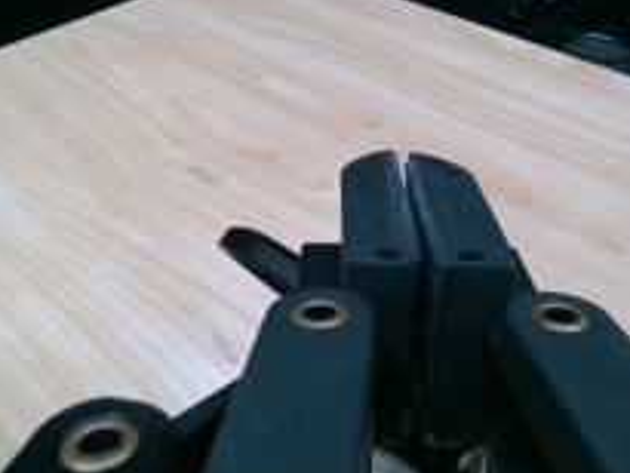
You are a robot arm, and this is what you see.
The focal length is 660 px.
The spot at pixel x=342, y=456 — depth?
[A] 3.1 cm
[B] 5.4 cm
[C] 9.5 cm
B

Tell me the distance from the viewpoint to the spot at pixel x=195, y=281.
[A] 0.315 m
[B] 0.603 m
A

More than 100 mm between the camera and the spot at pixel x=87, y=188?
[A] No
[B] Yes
B

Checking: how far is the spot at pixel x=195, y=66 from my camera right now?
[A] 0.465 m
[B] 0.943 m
A

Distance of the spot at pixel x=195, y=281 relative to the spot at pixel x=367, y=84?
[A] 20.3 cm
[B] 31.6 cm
A

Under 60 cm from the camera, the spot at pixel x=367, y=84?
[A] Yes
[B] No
A

